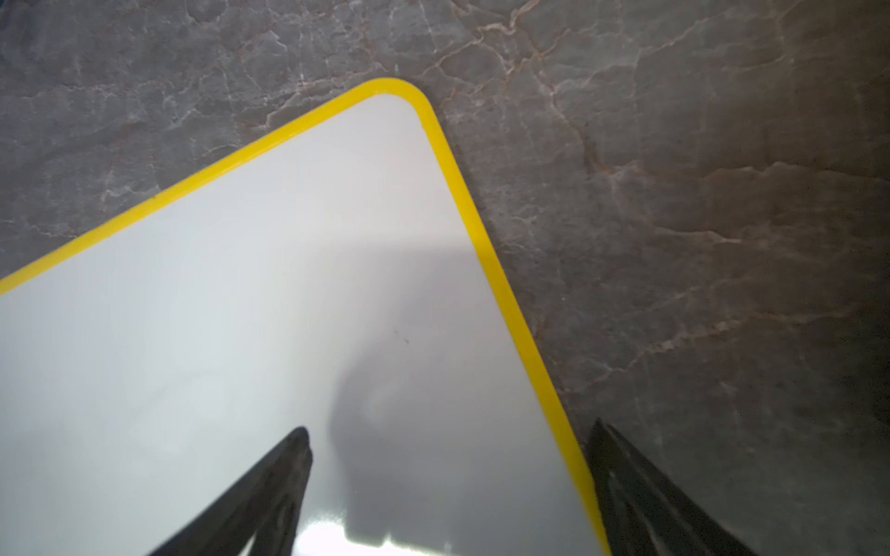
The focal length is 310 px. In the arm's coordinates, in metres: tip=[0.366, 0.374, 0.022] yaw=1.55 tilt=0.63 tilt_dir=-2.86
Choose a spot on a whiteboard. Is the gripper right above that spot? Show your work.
Whiteboard: pixel (298, 292)
Spot straight below the gripper: (455, 435)
Error right in the image: about -0.060 m
Error up in the image: about 0.046 m
Image right, in the arm's axes = (cos(yaw), sin(yaw)) = (cos(1.55), sin(1.55)) = (0.021, 1.000)
Image up, in the arm's axes = (-sin(yaw), cos(yaw)) = (-1.000, 0.021)
Move = error right * image right + error up * image up = -0.060 * (0.021, 1.000) + 0.046 * (-1.000, 0.021) = (-0.047, -0.059) m
Target = tip + move = (0.366, 0.374) + (-0.047, -0.059) = (0.319, 0.315) m
Distance to move = sqrt((-0.047)^2 + (-0.059)^2) = 0.075 m
Lined up (within 0.02 m)? 0.075 >= 0.02, so no
